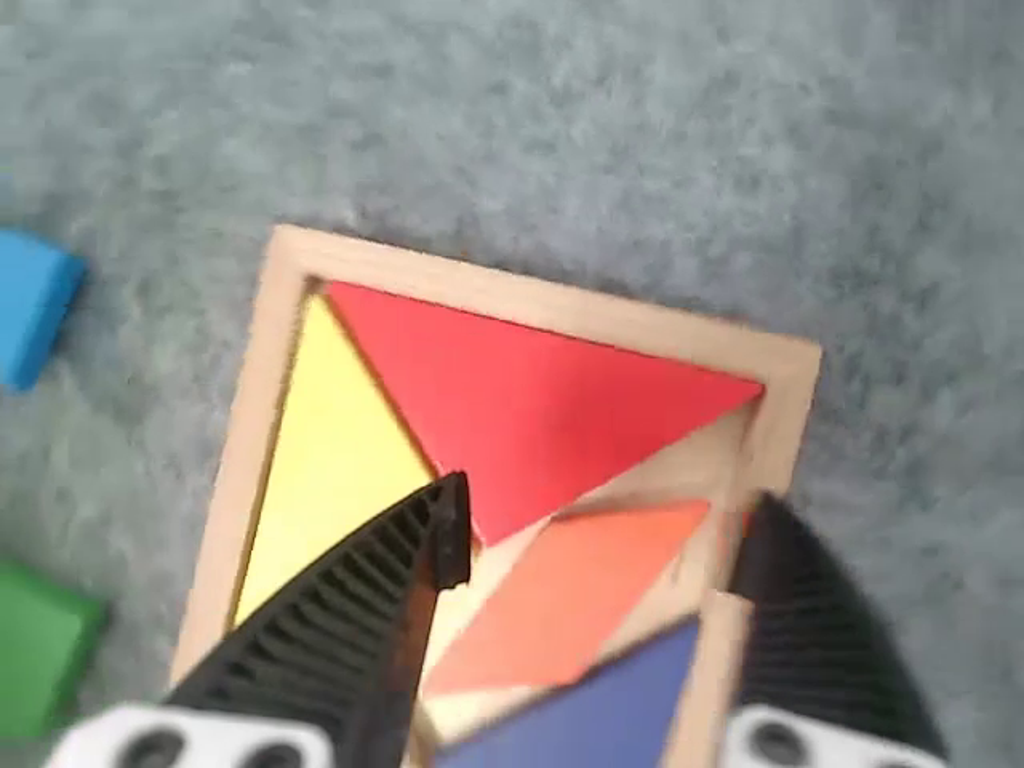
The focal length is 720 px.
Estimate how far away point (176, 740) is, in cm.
7.1
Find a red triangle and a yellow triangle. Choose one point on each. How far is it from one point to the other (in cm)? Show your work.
Red triangle: at (546, 415), depth: about 15.5 cm
Yellow triangle: at (346, 456), depth: about 15.9 cm
Difference across the image: about 4.5 cm
Depth difference = 15.9 - 15.5 = 0.4 cm
Straight-line distance = sqrt(difference across the image^2 + depth difference^2) = sqrt(4.5^2 + 0.4^2) = 4.5 cm
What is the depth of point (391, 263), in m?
0.157
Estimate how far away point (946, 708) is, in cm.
15.8
